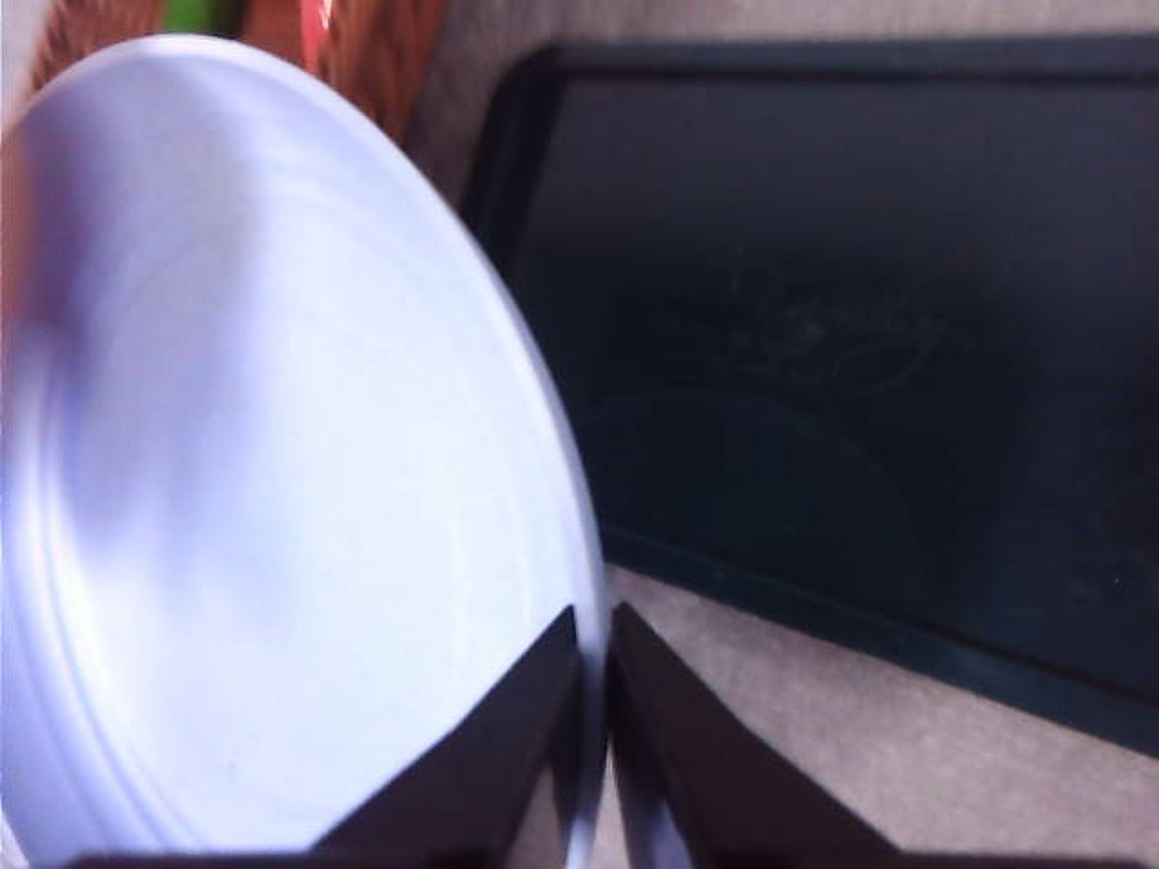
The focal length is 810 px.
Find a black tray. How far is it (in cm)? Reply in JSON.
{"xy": [835, 288], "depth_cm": 22.9}
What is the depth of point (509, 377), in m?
0.11
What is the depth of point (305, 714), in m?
0.17
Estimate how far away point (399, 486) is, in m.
0.16
